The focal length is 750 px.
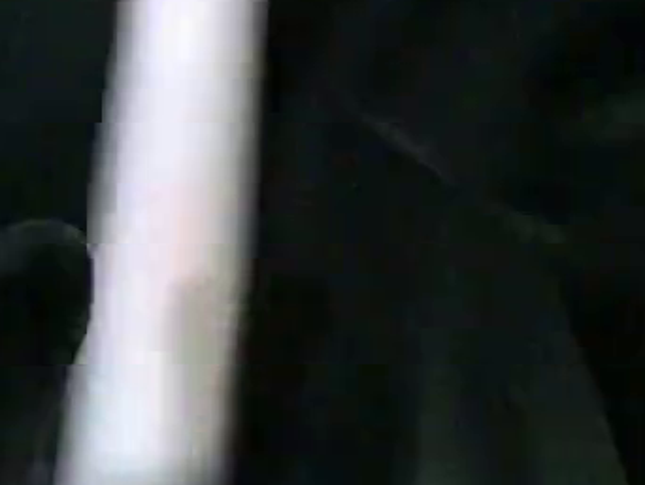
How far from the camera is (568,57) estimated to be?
24.9 cm

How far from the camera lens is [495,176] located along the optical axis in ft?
0.69

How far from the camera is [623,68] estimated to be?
0.25m

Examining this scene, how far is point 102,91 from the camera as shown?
0.21 metres

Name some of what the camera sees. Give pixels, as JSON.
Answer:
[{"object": "leg", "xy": [165, 204]}]

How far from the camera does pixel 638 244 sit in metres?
0.21

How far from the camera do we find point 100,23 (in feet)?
0.73
